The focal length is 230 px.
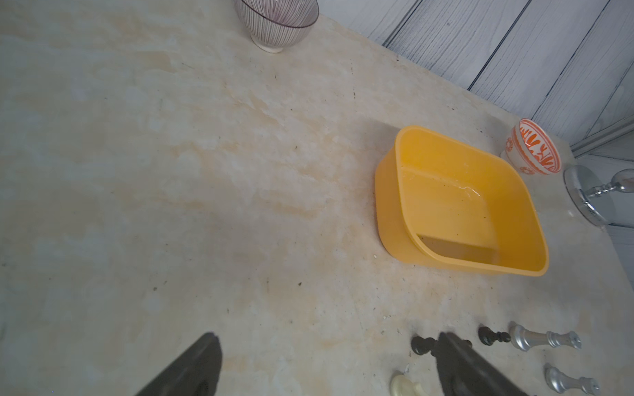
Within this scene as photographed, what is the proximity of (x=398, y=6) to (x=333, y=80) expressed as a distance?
21.0 centimetres

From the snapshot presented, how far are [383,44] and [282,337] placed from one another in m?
0.52

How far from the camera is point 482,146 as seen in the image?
469mm

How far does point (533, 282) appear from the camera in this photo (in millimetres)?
366

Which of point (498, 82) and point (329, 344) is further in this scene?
point (498, 82)

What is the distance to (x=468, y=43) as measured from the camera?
18.58 inches

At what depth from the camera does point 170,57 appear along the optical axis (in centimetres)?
27.4

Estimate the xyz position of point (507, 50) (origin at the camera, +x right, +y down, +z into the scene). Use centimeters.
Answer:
(39.2, -28.4, 48.1)

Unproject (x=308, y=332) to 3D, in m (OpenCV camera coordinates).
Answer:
(-0.008, 0.120, 0.215)

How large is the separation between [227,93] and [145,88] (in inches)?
3.22

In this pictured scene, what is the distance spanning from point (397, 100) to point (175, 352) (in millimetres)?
438

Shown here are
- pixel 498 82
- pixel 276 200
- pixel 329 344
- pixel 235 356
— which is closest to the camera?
pixel 235 356

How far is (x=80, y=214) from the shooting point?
0.19 meters

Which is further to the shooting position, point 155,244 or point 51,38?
point 51,38

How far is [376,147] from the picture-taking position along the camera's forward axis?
348 mm

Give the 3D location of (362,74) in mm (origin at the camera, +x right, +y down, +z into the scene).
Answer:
(78, -197, 403)

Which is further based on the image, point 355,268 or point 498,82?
point 498,82

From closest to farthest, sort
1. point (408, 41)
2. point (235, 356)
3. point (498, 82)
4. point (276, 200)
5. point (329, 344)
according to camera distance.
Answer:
point (235, 356), point (329, 344), point (276, 200), point (408, 41), point (498, 82)

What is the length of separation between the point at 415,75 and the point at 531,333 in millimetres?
441

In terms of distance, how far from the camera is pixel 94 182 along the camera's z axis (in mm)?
199

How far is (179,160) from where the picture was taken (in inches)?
9.17

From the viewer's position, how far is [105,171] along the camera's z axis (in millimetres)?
206

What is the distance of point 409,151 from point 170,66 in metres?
0.31
